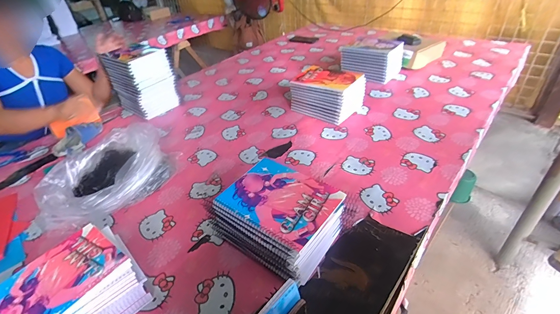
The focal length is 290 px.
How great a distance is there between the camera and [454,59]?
1.373 meters

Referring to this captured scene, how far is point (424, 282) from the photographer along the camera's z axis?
1421 millimetres

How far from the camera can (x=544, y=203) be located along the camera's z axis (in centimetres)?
125.2

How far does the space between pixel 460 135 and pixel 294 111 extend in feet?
1.737

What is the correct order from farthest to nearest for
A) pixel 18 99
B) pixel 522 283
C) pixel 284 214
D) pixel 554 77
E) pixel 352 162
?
1. pixel 554 77
2. pixel 522 283
3. pixel 18 99
4. pixel 352 162
5. pixel 284 214

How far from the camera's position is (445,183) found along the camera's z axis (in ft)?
2.301

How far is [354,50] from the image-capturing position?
3.953 feet

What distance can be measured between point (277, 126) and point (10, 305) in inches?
29.48

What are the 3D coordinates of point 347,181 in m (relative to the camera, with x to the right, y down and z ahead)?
(0.173, 0.063, 0.733)

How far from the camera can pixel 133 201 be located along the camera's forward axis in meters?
0.724

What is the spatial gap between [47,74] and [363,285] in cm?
141.9

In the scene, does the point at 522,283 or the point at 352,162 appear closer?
the point at 352,162

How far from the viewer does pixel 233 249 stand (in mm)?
592

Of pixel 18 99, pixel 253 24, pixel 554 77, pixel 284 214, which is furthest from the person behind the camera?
pixel 253 24

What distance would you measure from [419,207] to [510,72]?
3.650 ft

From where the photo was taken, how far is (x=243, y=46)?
257.1 centimetres

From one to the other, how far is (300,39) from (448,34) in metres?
0.990

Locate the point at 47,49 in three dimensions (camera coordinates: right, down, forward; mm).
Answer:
(-981, -457, 1217)

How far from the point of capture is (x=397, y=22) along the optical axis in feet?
5.994

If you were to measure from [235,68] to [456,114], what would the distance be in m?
1.012

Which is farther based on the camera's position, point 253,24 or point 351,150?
point 253,24

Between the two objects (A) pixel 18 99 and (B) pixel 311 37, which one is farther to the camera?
(B) pixel 311 37

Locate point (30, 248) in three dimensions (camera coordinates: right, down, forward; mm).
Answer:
(-570, 210, 660)
